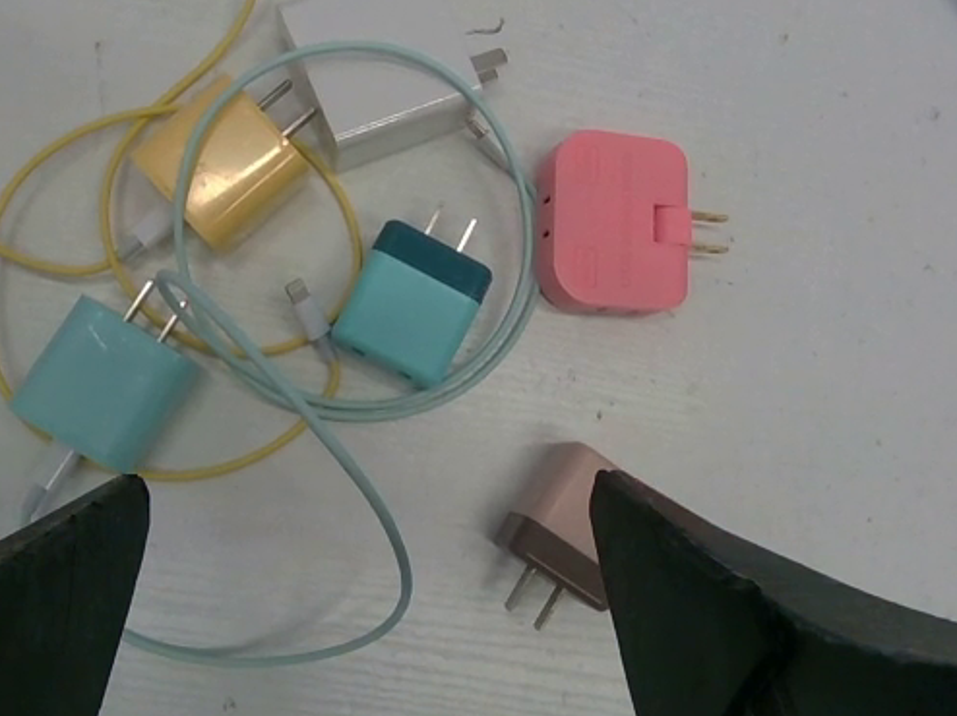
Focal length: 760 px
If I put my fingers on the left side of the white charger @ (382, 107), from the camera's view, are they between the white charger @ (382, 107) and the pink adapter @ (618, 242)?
No

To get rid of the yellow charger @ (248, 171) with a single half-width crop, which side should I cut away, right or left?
Left

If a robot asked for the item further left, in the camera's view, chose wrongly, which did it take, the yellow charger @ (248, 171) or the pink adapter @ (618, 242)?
The pink adapter

